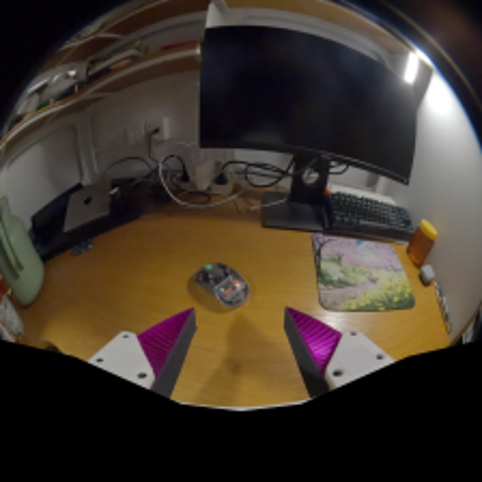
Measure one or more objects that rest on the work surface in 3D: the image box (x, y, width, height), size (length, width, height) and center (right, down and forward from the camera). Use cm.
1. transparent computer mouse: [194, 263, 56, 45]; [9.4, 5.5, 2.7]; [-3.1, 7.3, 30.3] cm

